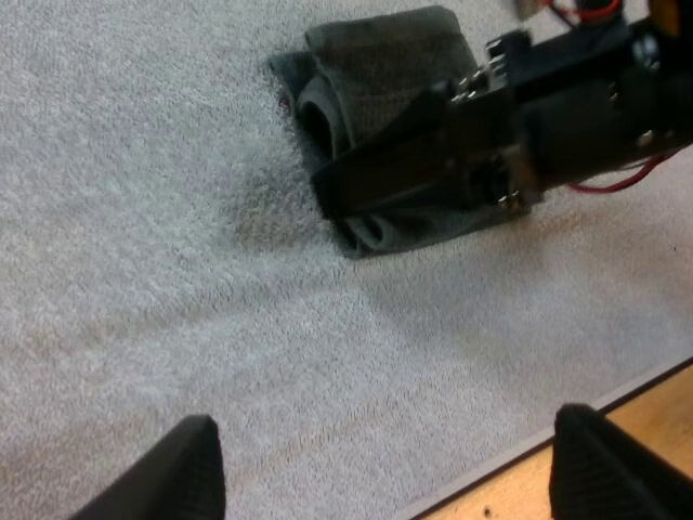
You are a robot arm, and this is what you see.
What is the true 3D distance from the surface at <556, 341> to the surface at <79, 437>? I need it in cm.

30.6cm

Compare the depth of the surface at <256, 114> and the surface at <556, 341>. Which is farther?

The surface at <556, 341>

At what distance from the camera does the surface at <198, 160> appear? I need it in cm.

35.9cm

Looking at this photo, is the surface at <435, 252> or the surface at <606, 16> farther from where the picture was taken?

The surface at <435, 252>

